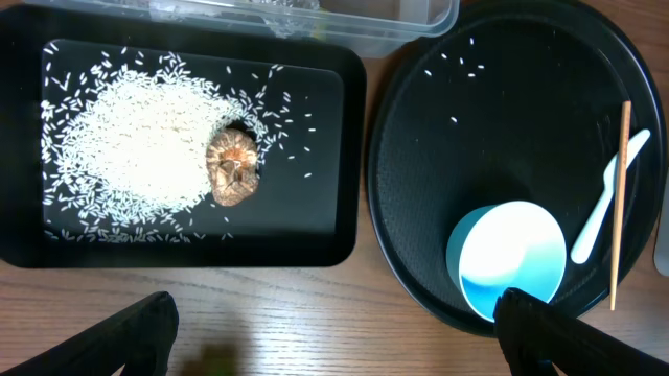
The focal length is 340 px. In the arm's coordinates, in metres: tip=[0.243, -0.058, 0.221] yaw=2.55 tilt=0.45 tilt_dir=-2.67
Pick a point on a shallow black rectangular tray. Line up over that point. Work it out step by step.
Shallow black rectangular tray: at (294, 224)
Spot straight below the gripper: (279, 207)
Gap right in the image ≈ 0.014 m
Gap up in the image ≈ -0.016 m
Image right, in the arm's axes = (cos(yaw), sin(yaw)) = (cos(2.55), sin(2.55)) = (-0.830, 0.558)
Image up, in the arm's axes = (-sin(yaw), cos(yaw)) = (-0.558, -0.830)
Move = gap right × image right + gap up × image up = 0.014 × (-0.830, 0.558) + (-0.016) × (-0.558, -0.830) = (-0.003, 0.021) m
New position = tip + move = (0.243, -0.058) + (-0.003, 0.021) = (0.240, -0.037) m
Length of the move = √((-0.003)² + 0.021²) = 0.021 m
Lined up before the move (within 0.02 m)? 0.021 ≥ 0.02, so no
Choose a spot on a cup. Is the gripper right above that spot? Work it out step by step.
Cup: at (505, 249)
Spot straight below the gripper: (279, 207)
Gap right in the image ≈ 0.239 m
Gap up in the image ≈ -0.047 m
Image right, in the arm's axes = (cos(yaw), sin(yaw)) = (cos(2.55), sin(2.55)) = (-0.830, 0.558)
Image up, in the arm's axes = (-sin(yaw), cos(yaw)) = (-0.558, -0.830)
Move = gap right × image right + gap up × image up = 0.239 × (-0.830, 0.558) + (-0.047) × (-0.558, -0.830) = (-0.172, 0.172) m
New position = tip + move = (0.243, -0.058) + (-0.172, 0.172) = (0.071, 0.114) m
Length of the move = √((-0.172)² + 0.172²) = 0.243 m
Lined up (within 0.02 m)? 0.243 ≥ 0.02, so no
